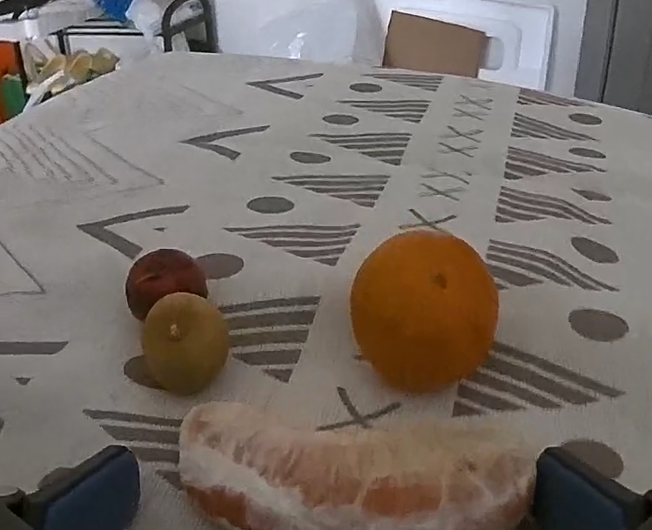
- the peeled citrus segment seen at (358, 502) depth value: 127mm
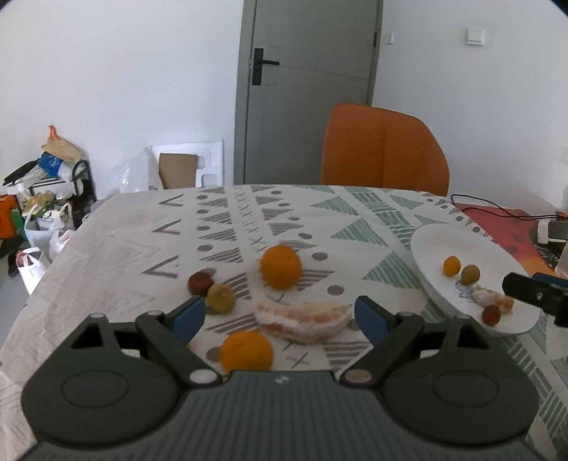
- the peeled citrus segment seen at (304, 321) depth value: 210mm
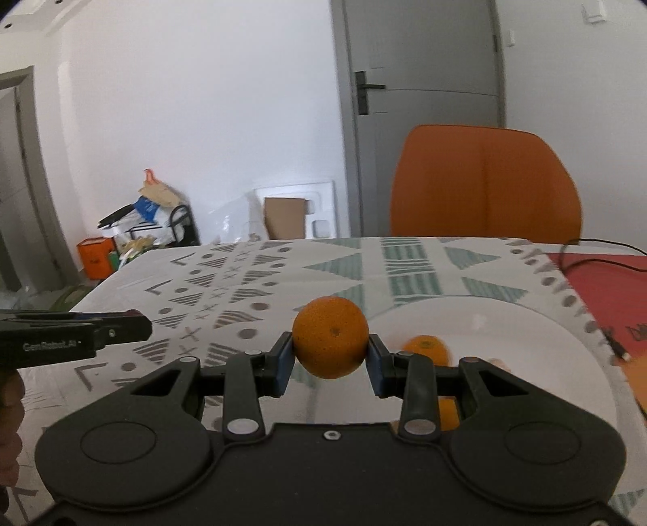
- the white plate seen at (525, 336) depth value: 202mm
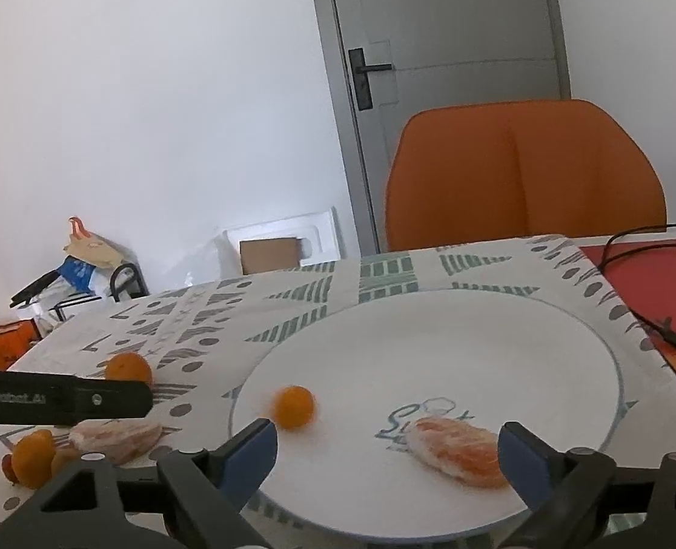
- point (188, 270) depth value: 1726mm
